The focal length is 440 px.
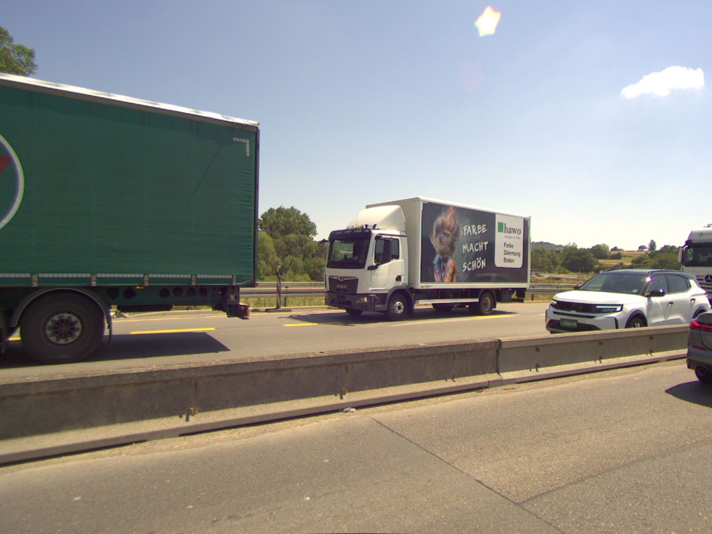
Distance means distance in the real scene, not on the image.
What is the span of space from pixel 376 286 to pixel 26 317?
25.9ft

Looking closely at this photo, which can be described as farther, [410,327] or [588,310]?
[410,327]

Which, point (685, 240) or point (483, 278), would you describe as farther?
point (685, 240)

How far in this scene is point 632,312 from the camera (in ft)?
28.0

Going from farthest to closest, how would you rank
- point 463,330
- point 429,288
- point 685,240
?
point 685,240 > point 429,288 > point 463,330

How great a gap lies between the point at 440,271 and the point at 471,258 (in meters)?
1.60

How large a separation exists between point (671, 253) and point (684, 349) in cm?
1869

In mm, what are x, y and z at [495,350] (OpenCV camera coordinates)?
(1851, 1068, 5763)

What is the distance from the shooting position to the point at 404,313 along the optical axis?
1297cm

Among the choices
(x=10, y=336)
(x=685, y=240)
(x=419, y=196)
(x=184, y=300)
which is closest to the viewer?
(x=10, y=336)

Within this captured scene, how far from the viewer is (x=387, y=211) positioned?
508 inches

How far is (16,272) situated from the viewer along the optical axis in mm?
6232

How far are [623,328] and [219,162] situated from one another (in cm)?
727

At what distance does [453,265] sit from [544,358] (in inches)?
313

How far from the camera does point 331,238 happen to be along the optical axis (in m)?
13.7

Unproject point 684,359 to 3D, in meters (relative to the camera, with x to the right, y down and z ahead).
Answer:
(3.81, 1.03, 5.00)

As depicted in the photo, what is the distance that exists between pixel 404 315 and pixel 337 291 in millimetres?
2239

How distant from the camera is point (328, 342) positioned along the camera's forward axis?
27.8ft

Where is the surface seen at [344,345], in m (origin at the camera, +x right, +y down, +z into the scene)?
(-0.21, 1.41, 8.14)

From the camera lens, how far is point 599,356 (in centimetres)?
691

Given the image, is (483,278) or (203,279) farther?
(483,278)

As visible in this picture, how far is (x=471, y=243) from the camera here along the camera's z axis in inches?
573

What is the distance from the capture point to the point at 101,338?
675 cm
